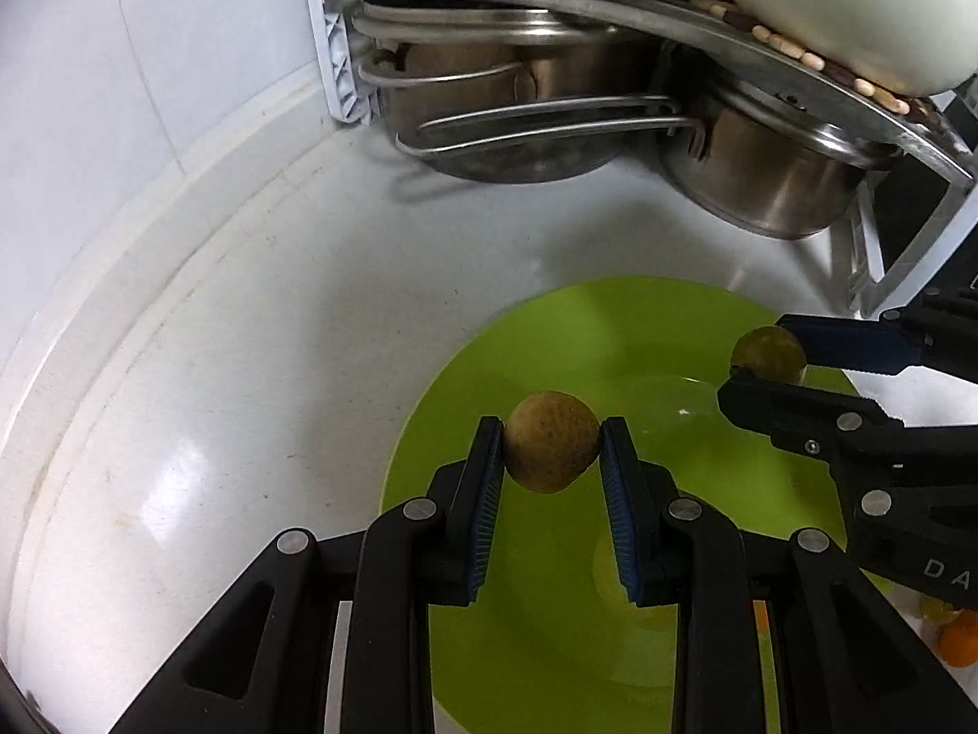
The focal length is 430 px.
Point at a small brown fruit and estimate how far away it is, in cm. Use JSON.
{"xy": [550, 430], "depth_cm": 10.8}
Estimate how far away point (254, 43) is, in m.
0.19
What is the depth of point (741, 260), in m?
0.24
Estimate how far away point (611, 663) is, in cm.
11.8
